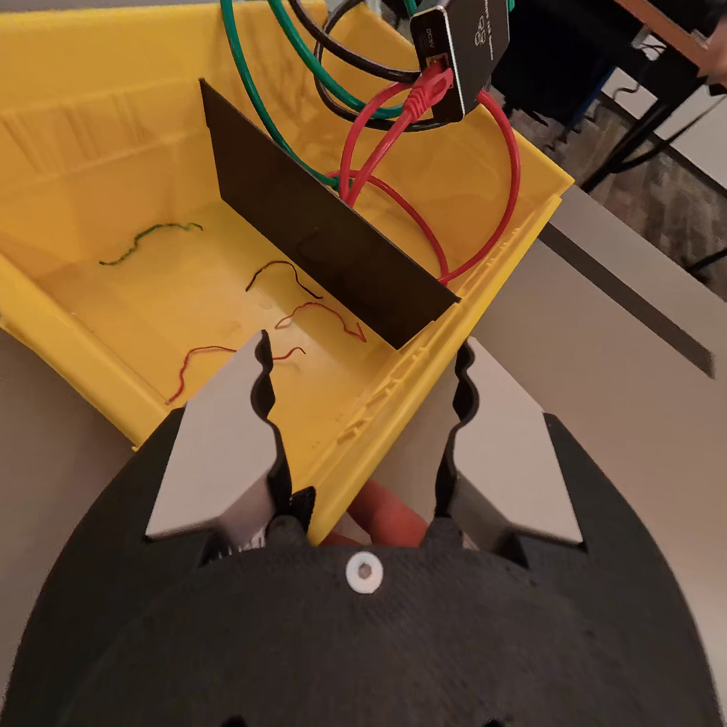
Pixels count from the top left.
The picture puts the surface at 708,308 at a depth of 43 cm.
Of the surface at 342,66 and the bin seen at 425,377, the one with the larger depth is the surface at 342,66.
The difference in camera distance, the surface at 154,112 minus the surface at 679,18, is -78 cm.
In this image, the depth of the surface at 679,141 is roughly 303 cm.
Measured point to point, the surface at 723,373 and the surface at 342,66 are 53 cm apart.
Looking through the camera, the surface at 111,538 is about 6 cm away.
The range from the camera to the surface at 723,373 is 37 cm.
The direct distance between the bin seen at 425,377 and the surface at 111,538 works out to 10 cm.
